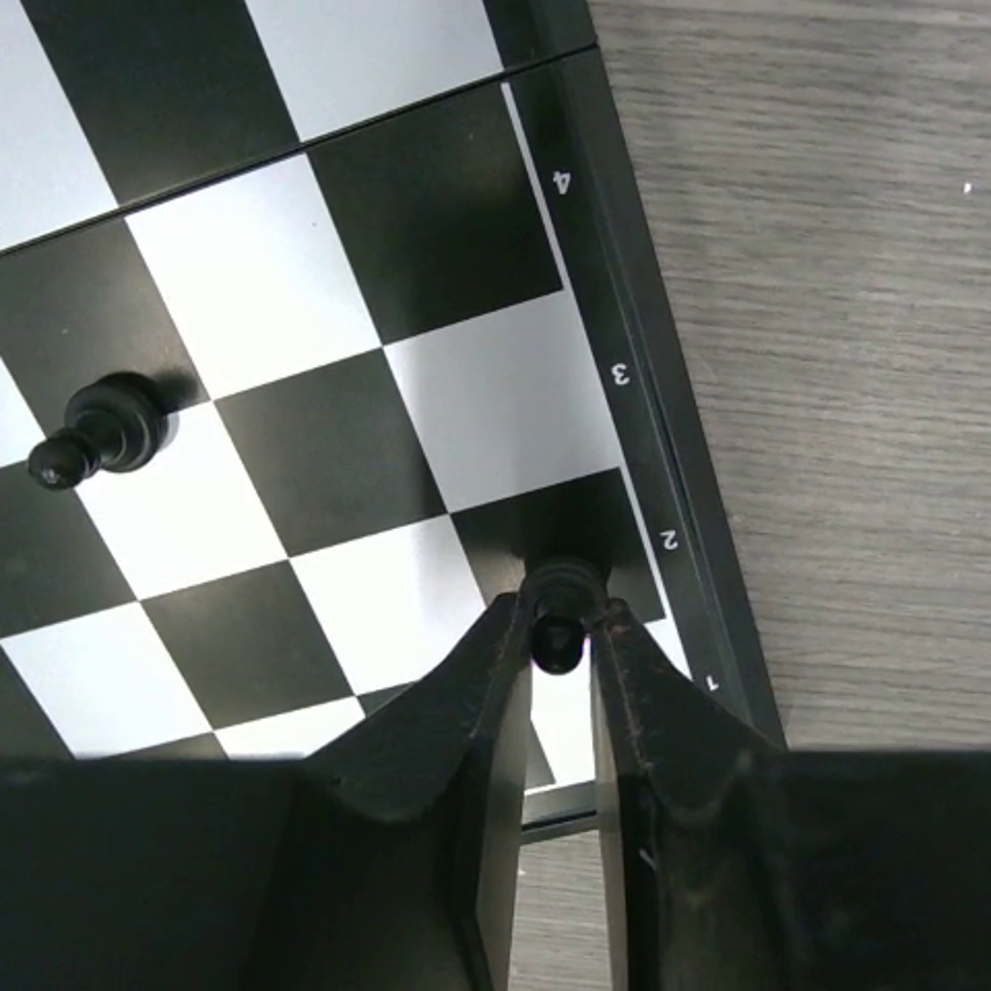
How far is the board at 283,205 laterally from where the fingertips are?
1.7 in left or so.
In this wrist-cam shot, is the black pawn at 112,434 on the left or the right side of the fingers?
Should be left.
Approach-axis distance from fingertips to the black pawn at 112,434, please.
Close to 0.8 in.
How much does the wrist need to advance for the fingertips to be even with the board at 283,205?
Roughly 1.7 in ahead of the tips.
